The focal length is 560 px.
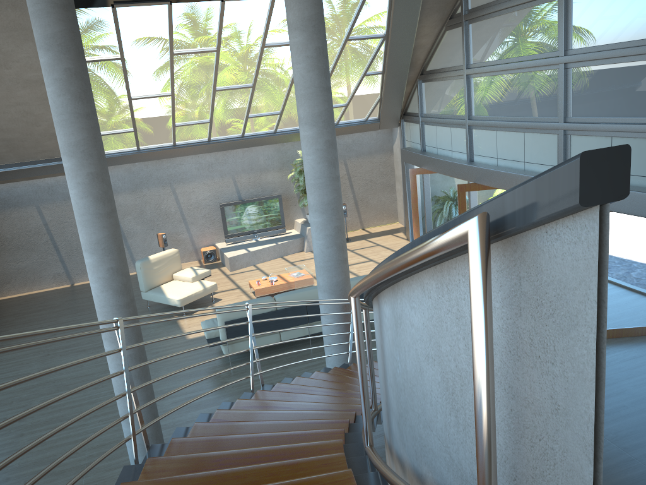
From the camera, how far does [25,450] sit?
5.95 feet

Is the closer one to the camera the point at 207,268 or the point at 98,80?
the point at 98,80

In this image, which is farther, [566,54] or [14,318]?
[14,318]

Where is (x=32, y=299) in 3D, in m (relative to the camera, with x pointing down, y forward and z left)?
(1.28, 12.55, 6.52)

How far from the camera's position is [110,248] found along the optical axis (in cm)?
535

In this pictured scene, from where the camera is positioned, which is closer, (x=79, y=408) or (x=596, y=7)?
(x=596, y=7)

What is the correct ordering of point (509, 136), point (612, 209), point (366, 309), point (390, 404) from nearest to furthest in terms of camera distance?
point (390, 404), point (366, 309), point (612, 209), point (509, 136)

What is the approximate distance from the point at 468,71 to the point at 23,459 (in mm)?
8823

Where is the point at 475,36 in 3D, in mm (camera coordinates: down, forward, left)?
(-3490, 9507, -2589)

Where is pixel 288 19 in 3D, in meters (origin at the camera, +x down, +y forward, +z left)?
(-2.22, 5.57, 0.34)

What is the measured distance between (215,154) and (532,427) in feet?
43.5

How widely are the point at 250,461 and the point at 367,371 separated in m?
3.40

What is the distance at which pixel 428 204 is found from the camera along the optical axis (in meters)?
12.3

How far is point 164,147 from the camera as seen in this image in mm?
12225

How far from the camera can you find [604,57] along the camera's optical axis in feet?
22.6

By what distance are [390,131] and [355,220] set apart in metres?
2.59

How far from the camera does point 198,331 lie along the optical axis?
12.6ft

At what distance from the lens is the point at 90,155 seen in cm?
512

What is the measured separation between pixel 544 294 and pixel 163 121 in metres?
11.0

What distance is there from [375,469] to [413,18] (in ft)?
29.4

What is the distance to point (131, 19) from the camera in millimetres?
8095

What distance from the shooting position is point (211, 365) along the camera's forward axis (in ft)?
27.7

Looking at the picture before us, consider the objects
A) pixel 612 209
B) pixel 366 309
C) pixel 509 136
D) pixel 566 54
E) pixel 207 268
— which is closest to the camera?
pixel 366 309
